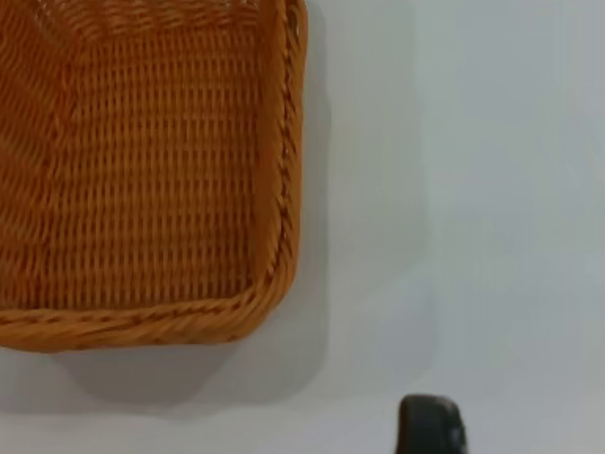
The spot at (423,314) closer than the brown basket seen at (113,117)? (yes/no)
Yes
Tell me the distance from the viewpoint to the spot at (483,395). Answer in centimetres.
It's 49.1 centimetres away.
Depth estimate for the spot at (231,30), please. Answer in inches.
Somewhere near 25.1 inches.
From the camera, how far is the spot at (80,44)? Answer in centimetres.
It's 64.4 centimetres away.
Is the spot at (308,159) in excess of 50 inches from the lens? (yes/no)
No
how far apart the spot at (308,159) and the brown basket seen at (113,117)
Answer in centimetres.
13.0 centimetres
